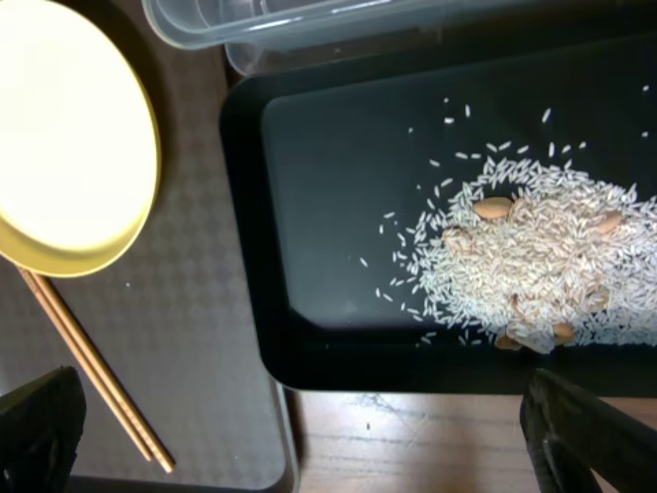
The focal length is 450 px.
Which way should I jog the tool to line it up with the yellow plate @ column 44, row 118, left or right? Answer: left
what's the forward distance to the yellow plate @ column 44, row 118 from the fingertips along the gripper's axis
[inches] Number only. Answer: 9.8
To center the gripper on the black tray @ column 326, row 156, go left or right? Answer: right
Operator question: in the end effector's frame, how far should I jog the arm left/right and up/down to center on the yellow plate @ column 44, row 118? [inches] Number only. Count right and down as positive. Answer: (-7.2, -0.9)
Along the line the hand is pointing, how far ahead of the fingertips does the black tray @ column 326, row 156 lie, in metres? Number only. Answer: 0.198
